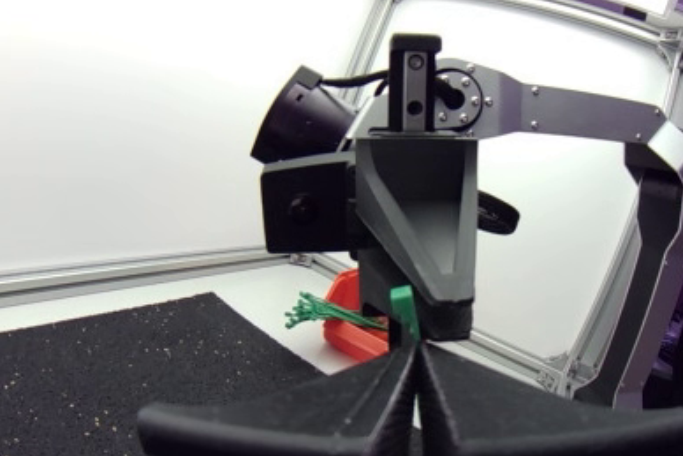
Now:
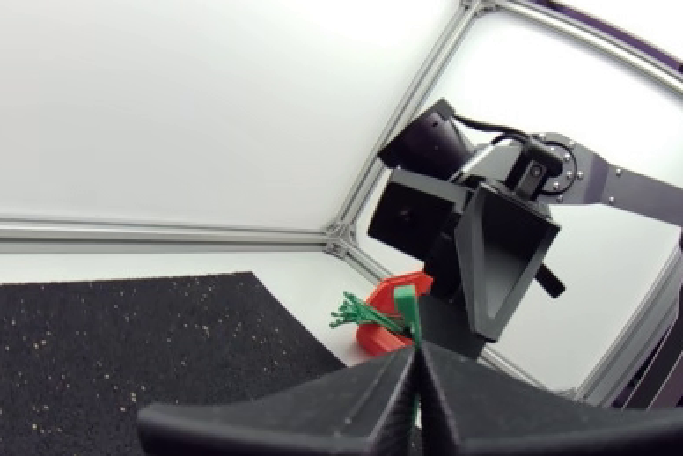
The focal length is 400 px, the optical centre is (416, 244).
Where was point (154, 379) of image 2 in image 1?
[116, 403]
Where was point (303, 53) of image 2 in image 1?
[225, 70]
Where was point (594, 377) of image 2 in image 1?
[583, 336]
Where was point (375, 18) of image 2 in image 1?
[292, 23]
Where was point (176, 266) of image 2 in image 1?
[138, 299]
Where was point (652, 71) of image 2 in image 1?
[581, 15]
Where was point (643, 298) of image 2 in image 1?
[617, 244]
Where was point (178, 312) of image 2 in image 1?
[139, 339]
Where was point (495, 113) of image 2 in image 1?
hidden
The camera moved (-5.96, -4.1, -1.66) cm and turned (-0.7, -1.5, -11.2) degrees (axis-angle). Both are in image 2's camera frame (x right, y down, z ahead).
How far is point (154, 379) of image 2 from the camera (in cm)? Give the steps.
Match in image 1: (116, 403)
Lens distortion: too large to triangulate
Estimated depth ≈ 33.6 cm
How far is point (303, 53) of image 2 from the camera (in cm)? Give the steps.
Match in image 1: (225, 70)
Lens distortion: too large to triangulate
Estimated depth ≈ 63.3 cm
